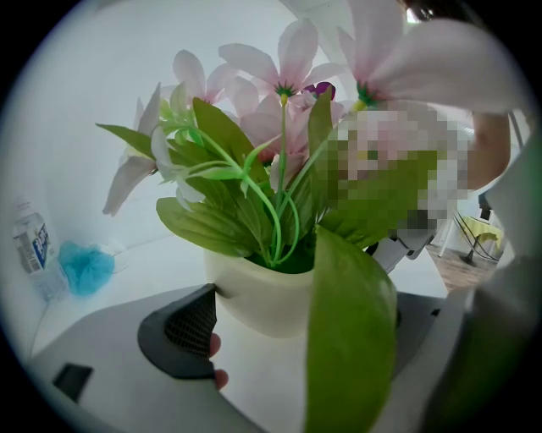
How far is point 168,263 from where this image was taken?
20.1 centimetres

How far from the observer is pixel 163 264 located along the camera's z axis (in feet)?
0.650

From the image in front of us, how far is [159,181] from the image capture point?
264 millimetres

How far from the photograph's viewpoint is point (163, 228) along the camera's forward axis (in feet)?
0.952

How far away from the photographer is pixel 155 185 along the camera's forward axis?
0.258m

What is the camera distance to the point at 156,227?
275 millimetres

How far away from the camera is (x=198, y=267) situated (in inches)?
7.70

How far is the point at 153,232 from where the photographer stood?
0.891ft
